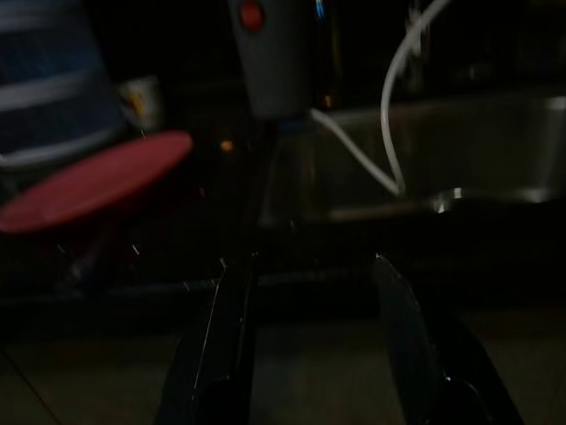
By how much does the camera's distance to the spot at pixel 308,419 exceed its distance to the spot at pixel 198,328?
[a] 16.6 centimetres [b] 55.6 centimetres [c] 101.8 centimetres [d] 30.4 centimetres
[d] 30.4 centimetres
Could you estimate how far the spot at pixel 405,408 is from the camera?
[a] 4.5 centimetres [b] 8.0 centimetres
[b] 8.0 centimetres
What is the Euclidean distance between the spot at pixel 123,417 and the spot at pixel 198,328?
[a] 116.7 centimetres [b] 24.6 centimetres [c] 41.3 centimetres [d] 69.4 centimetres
[c] 41.3 centimetres
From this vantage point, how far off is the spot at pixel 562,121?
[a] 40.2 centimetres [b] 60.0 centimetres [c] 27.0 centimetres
[b] 60.0 centimetres
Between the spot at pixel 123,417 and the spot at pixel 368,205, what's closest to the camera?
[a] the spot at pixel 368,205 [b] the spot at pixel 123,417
[b] the spot at pixel 123,417
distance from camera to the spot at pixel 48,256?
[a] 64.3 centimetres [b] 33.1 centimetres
[b] 33.1 centimetres
